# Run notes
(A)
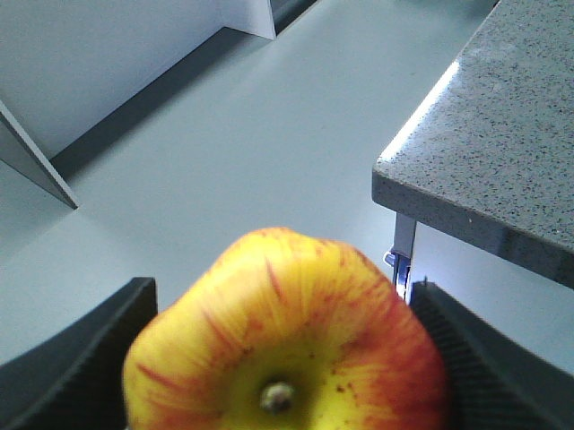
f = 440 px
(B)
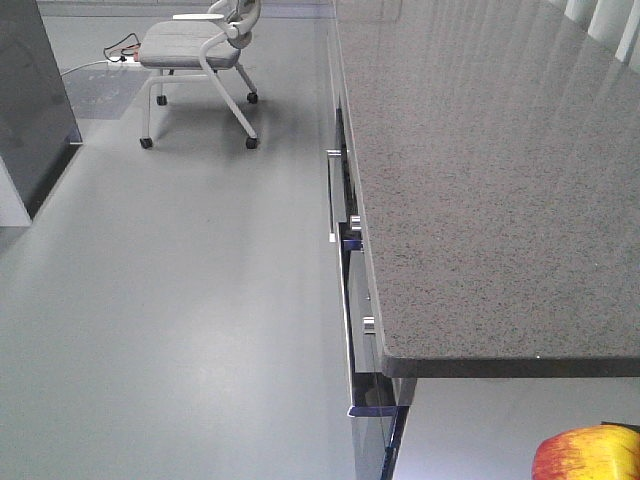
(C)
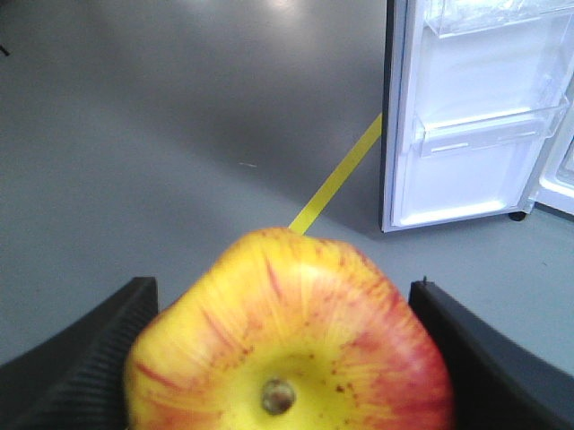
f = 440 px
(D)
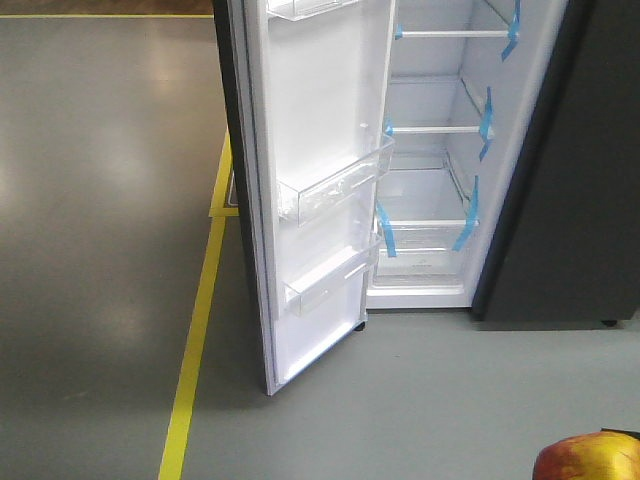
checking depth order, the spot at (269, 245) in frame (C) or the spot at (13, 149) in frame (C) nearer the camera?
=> The spot at (269, 245) in frame (C)
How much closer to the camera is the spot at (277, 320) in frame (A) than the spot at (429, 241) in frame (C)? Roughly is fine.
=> 117 cm
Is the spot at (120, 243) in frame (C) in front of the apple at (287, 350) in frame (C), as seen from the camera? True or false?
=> False
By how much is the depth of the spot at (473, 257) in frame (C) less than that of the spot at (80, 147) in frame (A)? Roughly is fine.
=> 55 cm
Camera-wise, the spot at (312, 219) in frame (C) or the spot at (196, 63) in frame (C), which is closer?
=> The spot at (312, 219) in frame (C)
